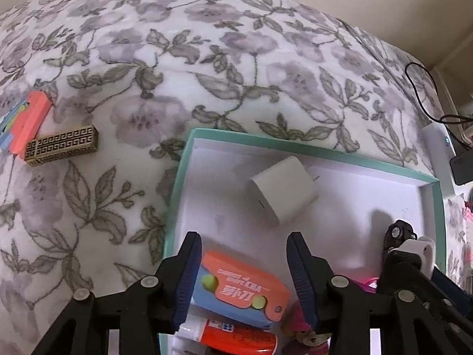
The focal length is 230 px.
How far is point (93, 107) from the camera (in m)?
0.186
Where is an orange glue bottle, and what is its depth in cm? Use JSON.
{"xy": [223, 336], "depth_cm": 13.1}
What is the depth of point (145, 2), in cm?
24.5
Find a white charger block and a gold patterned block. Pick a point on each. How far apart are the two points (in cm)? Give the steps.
White charger block: at (284, 189), depth: about 16.8 cm
Gold patterned block: at (77, 141), depth: about 16.0 cm
Gap in the image plane: about 17.5 cm
Depth gap = 16.8 - 16.0 = 0.8 cm
Straight-line distance = sqrt(gap in the image plane^2 + depth gap^2) = sqrt(17.5^2 + 0.8^2) = 17.5 cm
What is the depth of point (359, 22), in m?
0.341
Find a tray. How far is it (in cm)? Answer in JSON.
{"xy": [364, 194], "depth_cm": 21.3}
